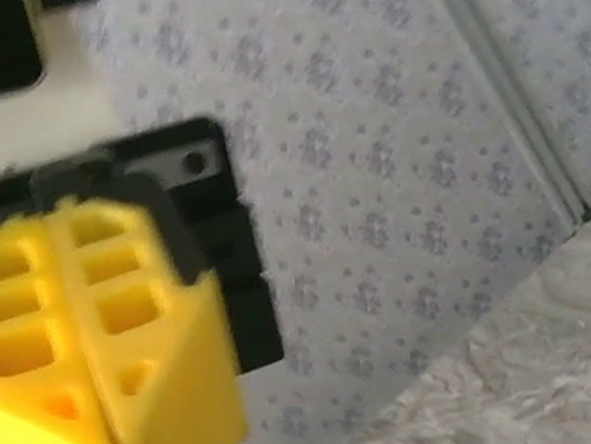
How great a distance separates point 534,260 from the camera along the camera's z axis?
100.9cm

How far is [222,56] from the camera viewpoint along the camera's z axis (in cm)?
81.0

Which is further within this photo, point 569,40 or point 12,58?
point 569,40

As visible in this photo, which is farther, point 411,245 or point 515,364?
point 411,245

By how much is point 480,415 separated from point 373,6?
0.474 m

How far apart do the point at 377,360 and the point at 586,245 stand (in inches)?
11.59

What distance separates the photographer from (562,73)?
0.850 meters

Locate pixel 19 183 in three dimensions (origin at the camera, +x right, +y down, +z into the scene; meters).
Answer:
(-0.063, -0.009, 0.162)

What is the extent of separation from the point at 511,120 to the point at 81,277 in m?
0.881

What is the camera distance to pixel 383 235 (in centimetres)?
92.0

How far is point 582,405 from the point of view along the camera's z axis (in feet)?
2.372

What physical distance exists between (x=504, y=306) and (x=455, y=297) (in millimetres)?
80

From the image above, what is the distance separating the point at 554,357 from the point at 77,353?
0.759 meters

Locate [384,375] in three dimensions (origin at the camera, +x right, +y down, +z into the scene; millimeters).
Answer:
(118, 205, 964)

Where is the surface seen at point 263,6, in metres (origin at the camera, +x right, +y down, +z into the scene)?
(-0.036, -0.235, 0.815)

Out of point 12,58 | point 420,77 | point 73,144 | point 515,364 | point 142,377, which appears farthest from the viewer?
point 420,77

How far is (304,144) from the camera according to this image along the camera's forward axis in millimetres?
861

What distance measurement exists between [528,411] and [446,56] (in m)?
0.423

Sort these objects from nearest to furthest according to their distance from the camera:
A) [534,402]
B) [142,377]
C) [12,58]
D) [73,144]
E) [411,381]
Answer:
[142,377] < [12,58] < [73,144] < [534,402] < [411,381]

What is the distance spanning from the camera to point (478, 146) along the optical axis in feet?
3.089

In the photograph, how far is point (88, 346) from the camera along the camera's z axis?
0.384ft

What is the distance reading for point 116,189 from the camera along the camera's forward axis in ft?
0.497

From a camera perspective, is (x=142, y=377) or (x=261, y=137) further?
(x=261, y=137)
